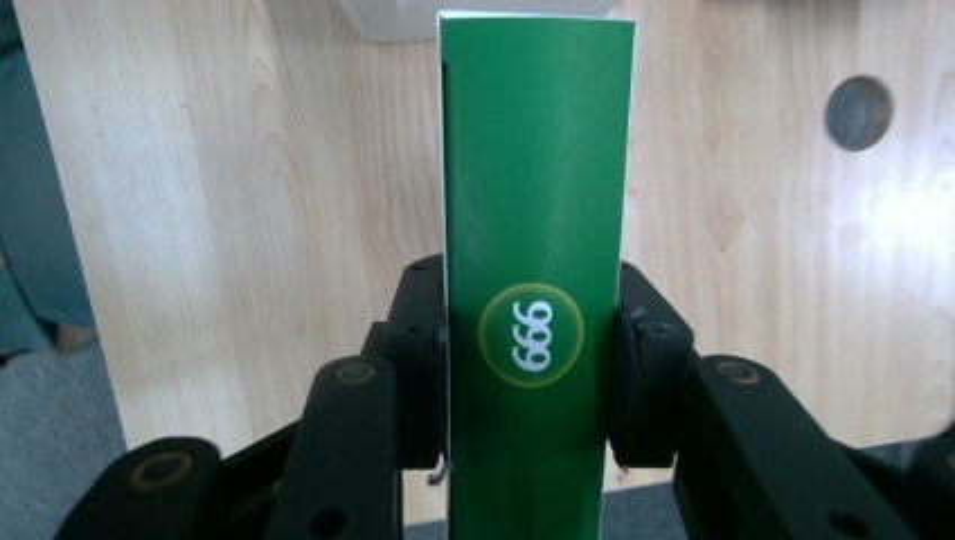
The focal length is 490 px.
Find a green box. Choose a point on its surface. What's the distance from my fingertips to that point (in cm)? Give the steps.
Where the fingertips would meet: pixel (515, 298), depth ≈ 11.2 cm
Green box: pixel (534, 70), depth ≈ 7.3 cm
Ahead = object depth - fingertip depth = 7.3 - 11.2 = -3.9 cm
Right of the fingertips ≈ 0.0 cm
Down from the fingertips ≈ -3.6 cm
Distance = √(ahead² + right² + down²) = √((-3.9)² + 0.0² + (-3.6)²) = 5.3 cm
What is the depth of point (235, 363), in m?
0.32
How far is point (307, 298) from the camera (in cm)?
31.4
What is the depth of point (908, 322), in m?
0.36
